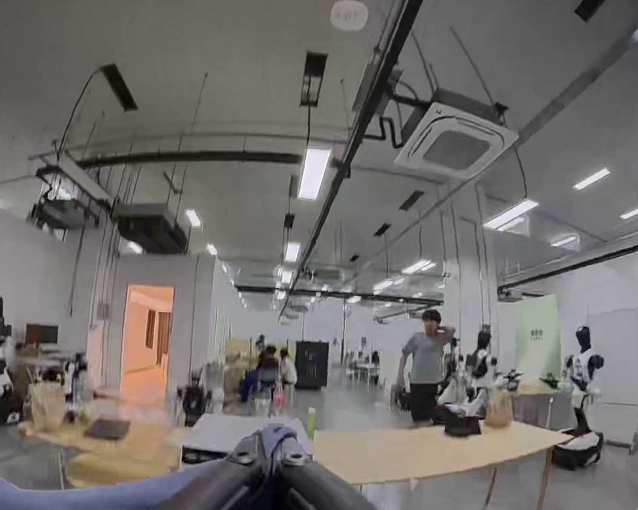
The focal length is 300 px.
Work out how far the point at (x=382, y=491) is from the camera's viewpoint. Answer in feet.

The point at (x=382, y=491) is at a depth of 7.1 ft.

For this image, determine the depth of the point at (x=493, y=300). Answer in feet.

Judging by eye, the point at (x=493, y=300) is 19.4 ft from the camera.

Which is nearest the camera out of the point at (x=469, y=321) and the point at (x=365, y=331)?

Checking the point at (x=469, y=321) against the point at (x=365, y=331), the one with less depth is the point at (x=469, y=321).

